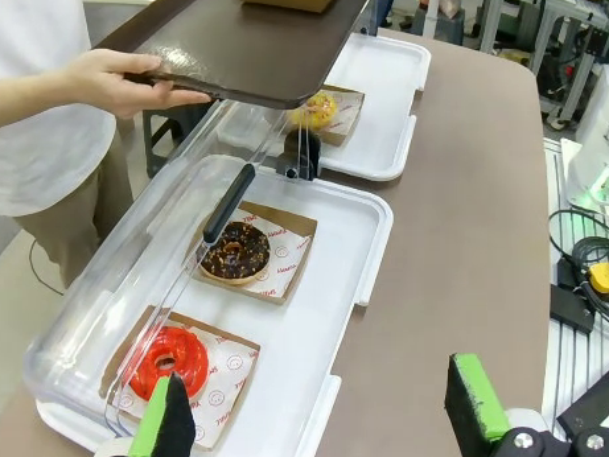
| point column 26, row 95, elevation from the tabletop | 228 mm |
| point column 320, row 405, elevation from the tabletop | 25 mm |
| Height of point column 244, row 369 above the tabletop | 18 mm |
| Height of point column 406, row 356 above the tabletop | 0 mm |
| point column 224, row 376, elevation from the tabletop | 16 mm |
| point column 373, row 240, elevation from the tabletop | 21 mm |
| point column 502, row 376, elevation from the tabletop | 0 mm |
